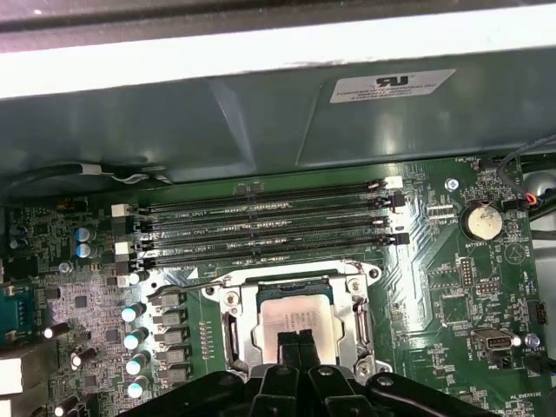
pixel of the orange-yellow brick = not visible
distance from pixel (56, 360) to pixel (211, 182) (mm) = 134
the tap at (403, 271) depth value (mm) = no tap visible
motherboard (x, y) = (452, 287)
